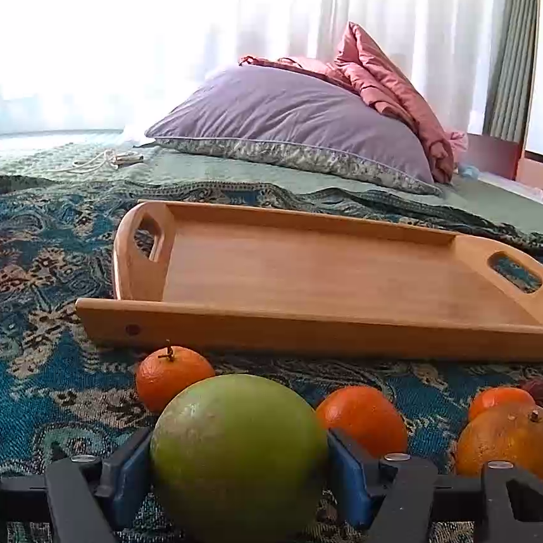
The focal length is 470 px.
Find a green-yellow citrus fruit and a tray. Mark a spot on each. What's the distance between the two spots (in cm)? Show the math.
Green-yellow citrus fruit: pixel (240, 461), depth ≈ 11.6 cm
Tray: pixel (328, 277), depth ≈ 36.3 cm
Gap across the image ≈ 9.7 cm
Depth gap = 36.3 − 11.6 = 24.7 cm
Straight-line distance = √(gap across the image² + depth gap²) = √(9.7² + 24.7²) = 26.5 cm
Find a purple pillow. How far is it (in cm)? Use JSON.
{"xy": [290, 119], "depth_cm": 99.1}
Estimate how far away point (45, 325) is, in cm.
26.2
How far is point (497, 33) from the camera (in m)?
1.483
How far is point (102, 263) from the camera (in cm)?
34.4
